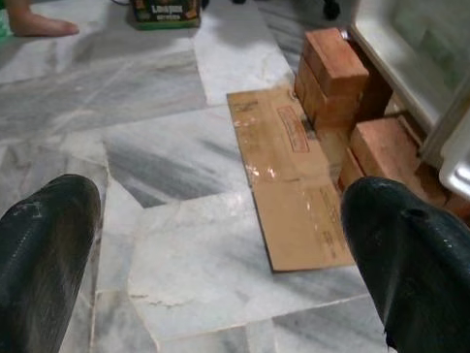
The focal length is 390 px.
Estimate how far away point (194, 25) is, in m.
1.43
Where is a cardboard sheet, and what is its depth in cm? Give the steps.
Location: (287, 162)
Endpoints: (252, 189), (329, 168)
Size in pixels = √((329 - 252)² + (189 - 168)²) = 80 px
Actual size ≈ 20.9 cm
Depth = focal length × actual size / size in pixels = 390 × 20.9 / 80 = 101.9 cm
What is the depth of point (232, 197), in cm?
97.0
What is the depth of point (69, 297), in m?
0.08
